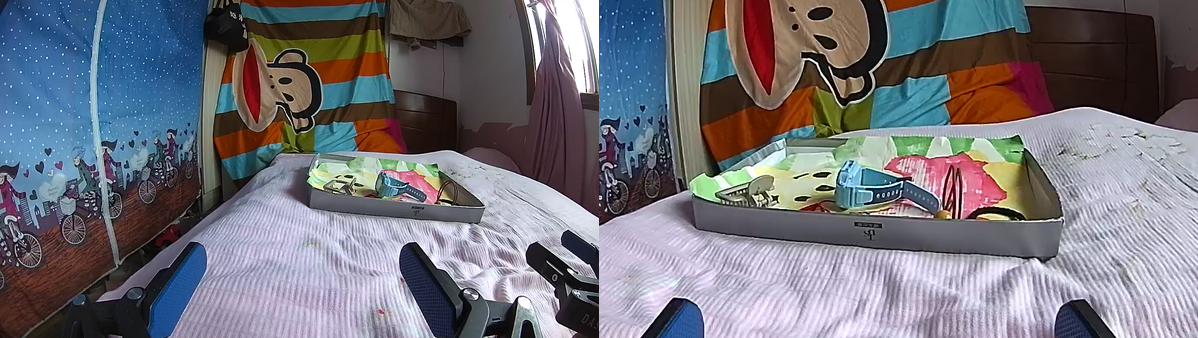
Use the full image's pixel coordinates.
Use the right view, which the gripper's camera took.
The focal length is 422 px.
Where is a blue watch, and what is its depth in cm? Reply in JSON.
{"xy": [880, 189], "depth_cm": 42.1}
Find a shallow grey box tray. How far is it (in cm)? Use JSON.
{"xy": [873, 237], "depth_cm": 34.6}
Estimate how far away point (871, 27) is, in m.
1.600
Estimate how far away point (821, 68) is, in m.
1.500
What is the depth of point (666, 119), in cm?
125.4
